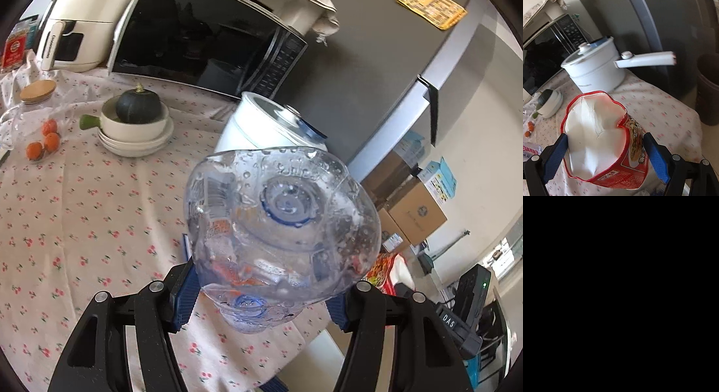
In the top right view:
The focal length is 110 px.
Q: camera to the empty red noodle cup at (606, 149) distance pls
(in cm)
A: 8.3
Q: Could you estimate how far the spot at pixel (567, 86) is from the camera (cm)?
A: 62.8
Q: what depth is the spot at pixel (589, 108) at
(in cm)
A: 10.3
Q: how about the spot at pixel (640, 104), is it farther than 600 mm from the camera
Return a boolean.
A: false
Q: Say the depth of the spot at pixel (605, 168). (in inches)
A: 3.0
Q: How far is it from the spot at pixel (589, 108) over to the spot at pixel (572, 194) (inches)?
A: 10.3
